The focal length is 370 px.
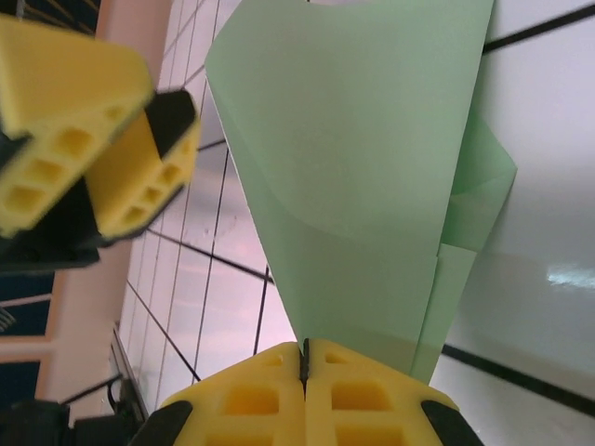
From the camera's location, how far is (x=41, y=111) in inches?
3.55

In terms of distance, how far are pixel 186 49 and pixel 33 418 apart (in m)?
0.474

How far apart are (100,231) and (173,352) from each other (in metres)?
0.256

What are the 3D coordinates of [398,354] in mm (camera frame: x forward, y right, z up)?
(114, 31, -40)

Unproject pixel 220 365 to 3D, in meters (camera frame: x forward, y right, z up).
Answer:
(0.265, -0.055, -0.101)

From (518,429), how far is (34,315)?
0.740 m

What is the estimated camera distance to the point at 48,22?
605 mm

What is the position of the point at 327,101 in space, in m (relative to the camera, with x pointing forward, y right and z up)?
(0.151, 0.013, 0.052)

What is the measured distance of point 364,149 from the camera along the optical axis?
140 mm

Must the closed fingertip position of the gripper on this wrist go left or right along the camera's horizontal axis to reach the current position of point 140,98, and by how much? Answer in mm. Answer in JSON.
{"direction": "left", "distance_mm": 48}

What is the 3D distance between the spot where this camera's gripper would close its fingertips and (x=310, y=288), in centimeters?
3.6

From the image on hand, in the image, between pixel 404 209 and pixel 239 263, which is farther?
pixel 239 263

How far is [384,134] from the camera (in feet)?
0.455

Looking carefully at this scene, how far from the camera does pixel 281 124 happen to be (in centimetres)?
15.3

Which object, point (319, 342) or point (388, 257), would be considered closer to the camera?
point (319, 342)

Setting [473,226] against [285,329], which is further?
[285,329]

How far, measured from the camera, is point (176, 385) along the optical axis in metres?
0.346

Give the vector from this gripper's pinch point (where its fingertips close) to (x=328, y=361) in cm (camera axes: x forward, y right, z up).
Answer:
(-1.4, 0.5, 0.5)

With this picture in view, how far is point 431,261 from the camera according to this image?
0.119 meters

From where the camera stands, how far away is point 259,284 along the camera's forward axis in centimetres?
23.1

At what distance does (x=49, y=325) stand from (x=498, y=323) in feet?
2.428

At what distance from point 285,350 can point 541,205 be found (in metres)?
0.080

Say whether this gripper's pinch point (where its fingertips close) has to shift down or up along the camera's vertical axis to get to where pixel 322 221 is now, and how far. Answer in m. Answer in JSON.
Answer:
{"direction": "up", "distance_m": 0.036}

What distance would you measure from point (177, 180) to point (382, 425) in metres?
0.125

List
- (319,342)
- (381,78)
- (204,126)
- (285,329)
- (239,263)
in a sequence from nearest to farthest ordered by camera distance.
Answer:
(319,342) < (381,78) < (285,329) < (239,263) < (204,126)

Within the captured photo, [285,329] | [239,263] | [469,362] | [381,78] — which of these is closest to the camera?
[469,362]

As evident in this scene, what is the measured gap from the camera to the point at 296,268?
13.1 cm
